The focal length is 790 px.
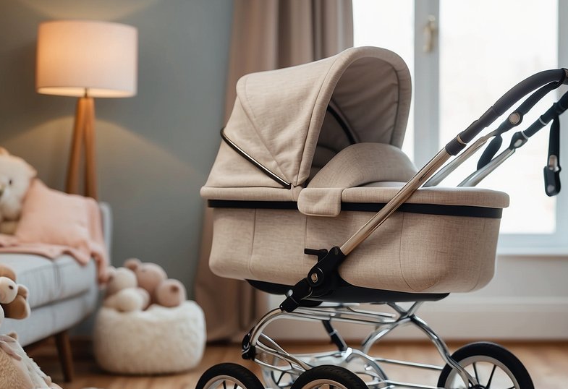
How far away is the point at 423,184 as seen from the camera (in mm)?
1816

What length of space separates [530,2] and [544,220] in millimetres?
1128

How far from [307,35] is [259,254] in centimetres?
195

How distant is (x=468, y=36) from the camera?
4096 mm

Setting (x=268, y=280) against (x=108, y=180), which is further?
(x=108, y=180)

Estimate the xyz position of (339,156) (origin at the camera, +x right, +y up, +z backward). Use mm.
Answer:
(143, 97, -2020)

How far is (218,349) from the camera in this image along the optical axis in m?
3.74

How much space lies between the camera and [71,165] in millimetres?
3598

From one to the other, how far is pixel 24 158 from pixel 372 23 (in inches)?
73.1

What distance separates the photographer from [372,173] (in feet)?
6.56

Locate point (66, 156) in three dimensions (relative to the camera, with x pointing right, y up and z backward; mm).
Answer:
(-1054, 182, -3891)

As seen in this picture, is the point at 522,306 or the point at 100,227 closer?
the point at 100,227

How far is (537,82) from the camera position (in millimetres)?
1748

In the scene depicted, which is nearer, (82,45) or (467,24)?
(82,45)

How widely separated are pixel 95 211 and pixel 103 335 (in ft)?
1.72

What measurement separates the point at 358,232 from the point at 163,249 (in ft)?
7.23

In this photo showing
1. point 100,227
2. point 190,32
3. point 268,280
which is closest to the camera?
point 268,280

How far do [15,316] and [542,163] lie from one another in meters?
2.83

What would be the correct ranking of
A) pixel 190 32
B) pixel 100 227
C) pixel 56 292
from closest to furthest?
1. pixel 56 292
2. pixel 100 227
3. pixel 190 32

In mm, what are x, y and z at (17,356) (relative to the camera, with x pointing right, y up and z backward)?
(-686, -418, -2053)

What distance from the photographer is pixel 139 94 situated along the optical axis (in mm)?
3926

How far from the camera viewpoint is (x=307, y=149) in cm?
200

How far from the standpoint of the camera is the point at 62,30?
345 cm
